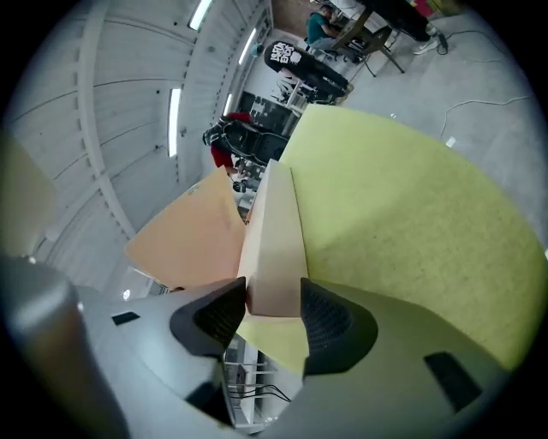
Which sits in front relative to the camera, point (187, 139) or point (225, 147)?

point (225, 147)

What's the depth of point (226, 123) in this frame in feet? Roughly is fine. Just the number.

4

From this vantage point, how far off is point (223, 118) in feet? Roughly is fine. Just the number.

4

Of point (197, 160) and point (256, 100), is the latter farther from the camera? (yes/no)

Yes.

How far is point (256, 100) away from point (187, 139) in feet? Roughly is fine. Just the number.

13

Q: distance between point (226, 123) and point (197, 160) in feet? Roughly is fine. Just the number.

12

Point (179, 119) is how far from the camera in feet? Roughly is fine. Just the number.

7

